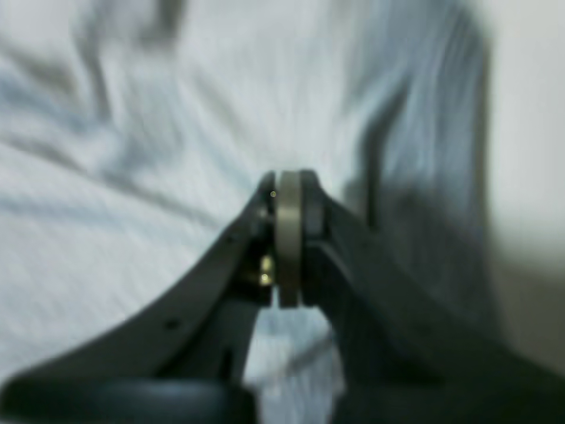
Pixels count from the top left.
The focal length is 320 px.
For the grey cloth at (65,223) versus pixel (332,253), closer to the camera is pixel (332,253).
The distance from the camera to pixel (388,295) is 6 cm.
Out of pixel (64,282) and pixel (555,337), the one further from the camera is pixel (64,282).
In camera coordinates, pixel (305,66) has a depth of 16 cm.
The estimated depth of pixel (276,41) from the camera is 17 cm.
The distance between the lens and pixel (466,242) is 14 cm.
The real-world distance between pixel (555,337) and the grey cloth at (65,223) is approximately 25 cm.
